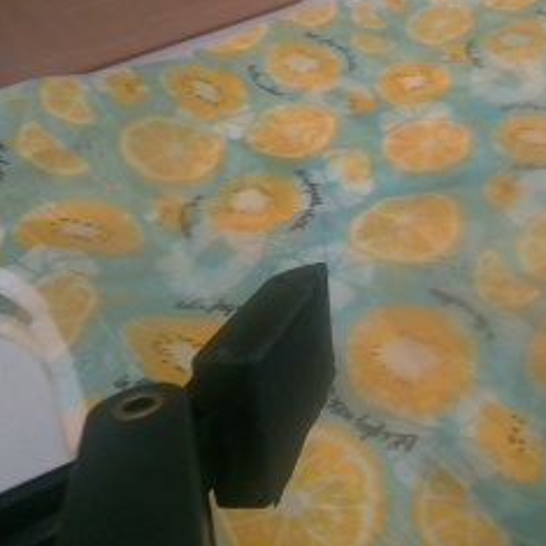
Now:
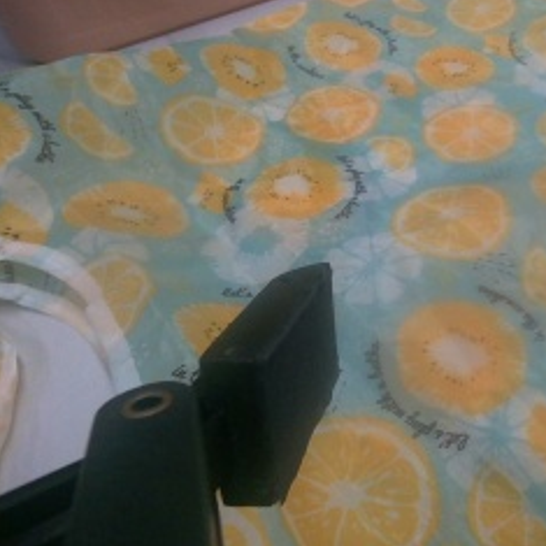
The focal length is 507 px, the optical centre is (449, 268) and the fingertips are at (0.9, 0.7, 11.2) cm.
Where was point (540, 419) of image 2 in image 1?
[488, 416]
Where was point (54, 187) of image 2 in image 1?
[4, 205]
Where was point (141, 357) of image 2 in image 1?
[84, 369]
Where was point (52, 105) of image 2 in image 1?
[4, 126]
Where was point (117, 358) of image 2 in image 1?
[59, 372]
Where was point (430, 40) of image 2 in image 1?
[390, 56]
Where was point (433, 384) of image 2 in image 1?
[382, 386]
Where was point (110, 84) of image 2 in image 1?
[65, 105]
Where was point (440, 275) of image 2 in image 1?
[392, 280]
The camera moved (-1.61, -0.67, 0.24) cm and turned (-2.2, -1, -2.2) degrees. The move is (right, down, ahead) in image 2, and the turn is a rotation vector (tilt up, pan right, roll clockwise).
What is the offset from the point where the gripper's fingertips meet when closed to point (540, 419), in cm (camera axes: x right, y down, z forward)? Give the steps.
Match in image 1: (488, 416)
Lens distortion: small
With the camera's turn undone = (488, 416) rotated by (2.2, 1, 2.2) degrees = (491, 397)
Parallax in x = 491 - 540 = -49 px
Pixels from centre = 491 - 449 = 42 px
Depth = (focal length * move right - pixels from centre * move ahead) / parallax = (507 * (-1.61) - 42 * 0.24) / (-49) = (-816.27 - 10.08) / (-49) = -826.35 / (-49) = 16.9 cm
Right of the camera = (x - centre x) * depth / focal length = (540 - 449) * 16.9 / 507 = 3.0 cm
Down from the camera = (y - centre y) * depth / focal length = (419 - 268) * 16.9 / 507 = 5.0 cm
Offset = (right, down, depth) - fingertips = (3.0, 5.0, 16.9) - (0.9, 0.7, 11.2) = (2.1, 4.3, 5.7) cm
Is that point where the fingertips would close? no
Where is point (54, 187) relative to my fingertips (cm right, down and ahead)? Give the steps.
Match in image 1: (4, 205)
Lens distortion: small
With the camera's turn undone = (4, 205) rotated by (2.2, 1, 2.2) degrees = (20, 169)
Parallax in x = 20 - 54 = -34 px
Pixels from centre = 20 - 449 = -429 px
Depth = (focal length * move right - pixels from centre * move ahead) / parallax = (507 * (-1.61) - (-429) * 0.24) / (-34) = (-816.27 - (-102.96)) / (-34) = -713.31 / (-34) = 21.0 cm
Right of the camera ~ -16.6 cm
Down from the camera ~ -3.4 cm
Offset = (right, down, depth) - fingertips = (-16.6, -3.4, 21.0) - (0.9, 0.7, 11.2) = (-17.5, -4.1, 9.8) cm
Is that point where the fingertips would close? no
